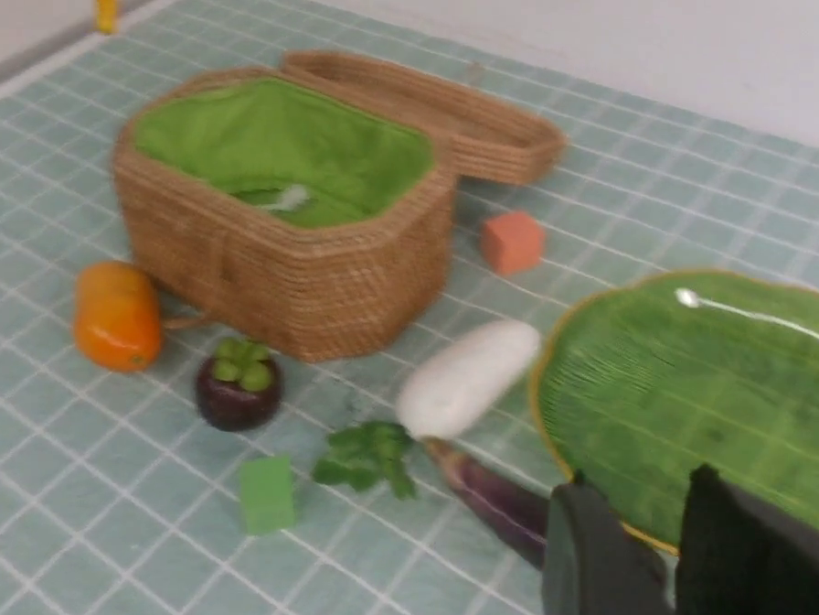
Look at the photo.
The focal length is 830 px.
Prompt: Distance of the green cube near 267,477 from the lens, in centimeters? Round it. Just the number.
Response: 53

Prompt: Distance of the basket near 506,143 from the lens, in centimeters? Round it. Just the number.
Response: 74

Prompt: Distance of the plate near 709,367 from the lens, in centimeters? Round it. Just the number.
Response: 60

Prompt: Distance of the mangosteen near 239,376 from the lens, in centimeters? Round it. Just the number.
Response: 57

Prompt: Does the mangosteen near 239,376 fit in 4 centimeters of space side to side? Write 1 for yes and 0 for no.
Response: 0

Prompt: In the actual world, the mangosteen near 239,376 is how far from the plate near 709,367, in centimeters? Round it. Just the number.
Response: 34

